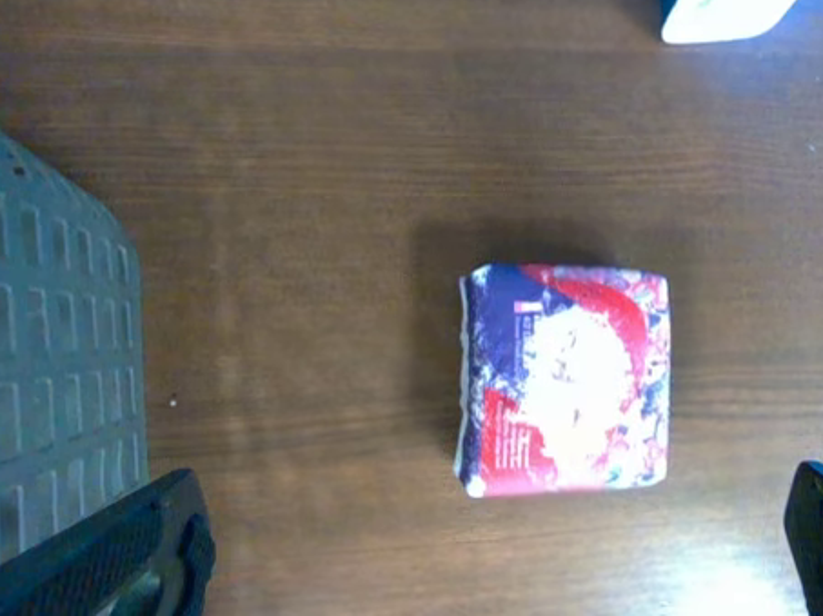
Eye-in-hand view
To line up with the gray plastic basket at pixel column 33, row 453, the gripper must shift left.
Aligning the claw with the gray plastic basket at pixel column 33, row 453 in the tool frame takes 18.3 cm left and 8.6 cm down.
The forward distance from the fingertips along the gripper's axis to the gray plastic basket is 10.6 cm.
